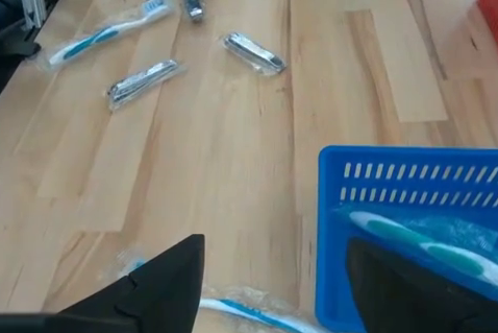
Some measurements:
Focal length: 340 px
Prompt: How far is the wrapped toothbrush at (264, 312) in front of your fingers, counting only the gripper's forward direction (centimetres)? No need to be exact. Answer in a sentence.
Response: It's 8 cm.

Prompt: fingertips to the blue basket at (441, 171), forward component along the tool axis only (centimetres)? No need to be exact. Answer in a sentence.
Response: It's 11 cm.

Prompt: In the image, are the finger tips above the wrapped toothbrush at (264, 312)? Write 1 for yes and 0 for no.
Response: 1.

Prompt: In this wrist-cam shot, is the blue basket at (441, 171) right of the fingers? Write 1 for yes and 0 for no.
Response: 1

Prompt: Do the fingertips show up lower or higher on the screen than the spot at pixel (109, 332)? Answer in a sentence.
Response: The fingertips are higher in the image.

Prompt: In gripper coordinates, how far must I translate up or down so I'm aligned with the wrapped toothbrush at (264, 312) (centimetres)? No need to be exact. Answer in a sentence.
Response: You'd move 10 cm down.

